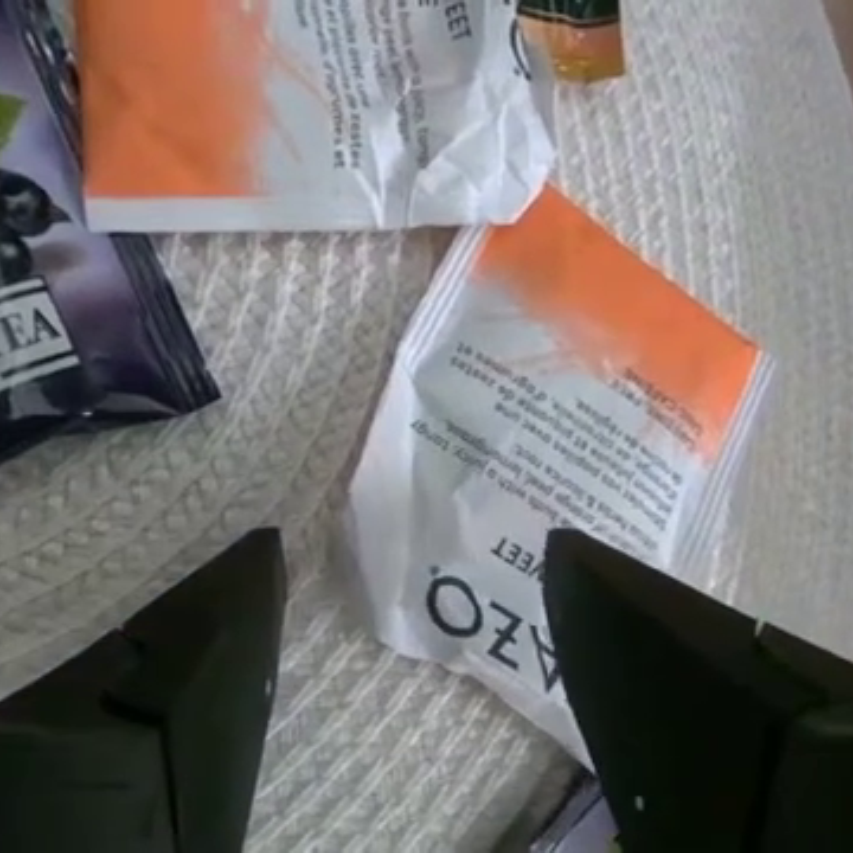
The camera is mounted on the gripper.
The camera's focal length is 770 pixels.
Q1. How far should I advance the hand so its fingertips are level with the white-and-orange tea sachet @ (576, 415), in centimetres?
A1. 2.5 centimetres

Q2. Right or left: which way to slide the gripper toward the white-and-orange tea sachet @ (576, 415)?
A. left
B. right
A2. B

